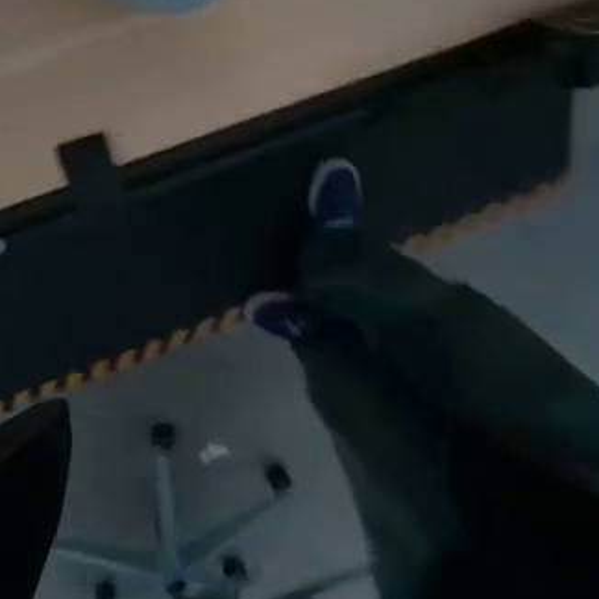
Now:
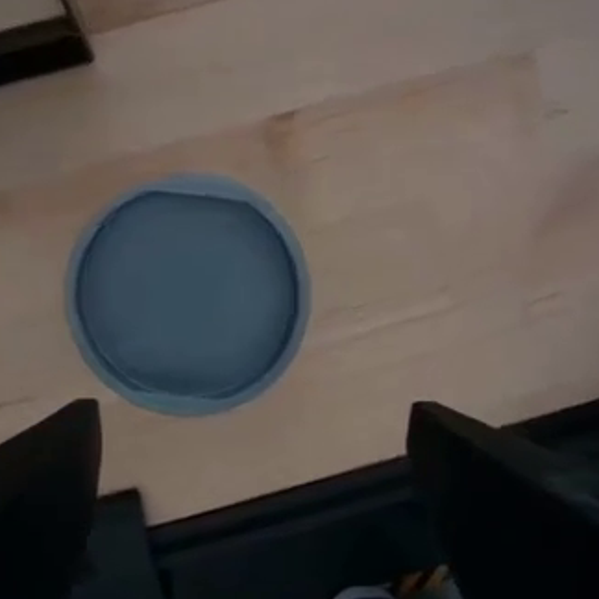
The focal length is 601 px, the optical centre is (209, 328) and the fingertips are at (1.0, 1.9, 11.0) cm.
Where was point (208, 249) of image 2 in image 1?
out of view
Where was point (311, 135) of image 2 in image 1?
out of view
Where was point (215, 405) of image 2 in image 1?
[184, 7]
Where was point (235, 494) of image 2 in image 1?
[189, 132]
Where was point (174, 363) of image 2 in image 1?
out of view
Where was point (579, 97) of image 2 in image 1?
out of view
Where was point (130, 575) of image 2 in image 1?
[104, 205]
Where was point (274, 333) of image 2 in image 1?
out of view
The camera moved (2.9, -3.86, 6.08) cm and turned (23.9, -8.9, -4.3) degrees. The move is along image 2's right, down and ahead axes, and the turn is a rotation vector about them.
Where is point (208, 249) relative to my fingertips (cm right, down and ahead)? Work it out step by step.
In image 1: out of view, so can't triangulate
Depth ≈ 16.4 cm
Right of the camera = (x - centre x) · depth / focal length = (208 - 209) · 16.4 / 601 = 0.0 cm
Down from the camera = (y - centre y) · depth / focal length = (249 - 328) · 16.4 / 601 = -2.2 cm
From the fingertips = (right, down, depth) - fingertips = (0.0, -2.2, 16.4) - (1.0, 1.9, 11.0) = (-1.0, -4.1, 5.4) cm
Between the fingers? no
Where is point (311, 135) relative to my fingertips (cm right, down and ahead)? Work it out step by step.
In image 1: out of view, so can't triangulate
Depth ≈ 23.8 cm
Right of the camera = (x - centre x) · depth / focal length = (311 - 209) · 23.8 / 601 = 4.0 cm
Down from the camera = (y - centre y) · depth / focal length = (135 - 328) · 23.8 / 601 = -7.6 cm
From the fingertips = (right, down, depth) - fingertips = (4.0, -7.6, 23.8) - (1.0, 1.9, 11.0) = (3.0, -9.5, 12.8) cm
Between the fingers? no
